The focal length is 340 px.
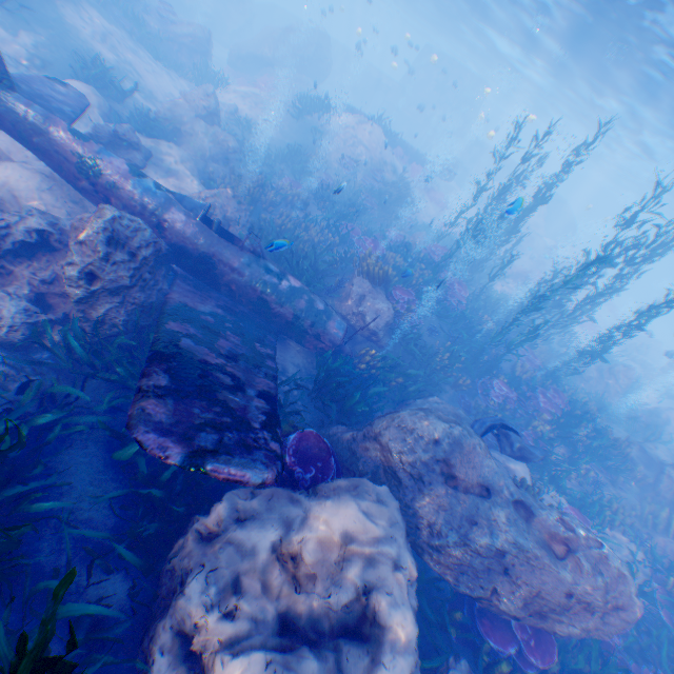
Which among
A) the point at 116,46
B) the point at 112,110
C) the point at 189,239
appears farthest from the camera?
the point at 116,46

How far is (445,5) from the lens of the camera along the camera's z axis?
30.1 meters

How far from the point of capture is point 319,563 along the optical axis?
441 cm

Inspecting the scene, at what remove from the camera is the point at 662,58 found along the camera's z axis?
15.4 m

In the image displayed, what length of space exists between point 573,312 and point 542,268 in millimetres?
17720

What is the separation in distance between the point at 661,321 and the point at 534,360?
81295mm

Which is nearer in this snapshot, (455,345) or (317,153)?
(455,345)

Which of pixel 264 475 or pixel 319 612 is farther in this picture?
pixel 319 612

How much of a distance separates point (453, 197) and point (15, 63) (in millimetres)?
29076

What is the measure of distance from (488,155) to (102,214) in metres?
45.2

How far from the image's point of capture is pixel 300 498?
513 cm

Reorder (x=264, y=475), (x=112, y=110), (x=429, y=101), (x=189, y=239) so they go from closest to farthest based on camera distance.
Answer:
1. (x=264, y=475)
2. (x=189, y=239)
3. (x=112, y=110)
4. (x=429, y=101)

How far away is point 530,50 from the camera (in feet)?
85.1

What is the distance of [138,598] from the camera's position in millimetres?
4520

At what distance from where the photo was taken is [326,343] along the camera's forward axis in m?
9.46

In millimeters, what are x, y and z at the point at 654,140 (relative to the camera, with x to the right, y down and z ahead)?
(24276, -15017, 25766)

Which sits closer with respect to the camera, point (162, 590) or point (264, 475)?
point (264, 475)

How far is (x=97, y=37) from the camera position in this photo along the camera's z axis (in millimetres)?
13734

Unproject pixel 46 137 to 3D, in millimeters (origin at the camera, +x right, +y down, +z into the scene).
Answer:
(-6087, -4187, 7070)

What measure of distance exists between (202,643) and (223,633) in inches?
10.2

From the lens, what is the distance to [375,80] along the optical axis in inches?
1566

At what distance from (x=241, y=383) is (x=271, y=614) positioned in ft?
10.2

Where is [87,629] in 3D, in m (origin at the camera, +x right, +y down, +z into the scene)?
(-2.99, 3.51, 4.05)
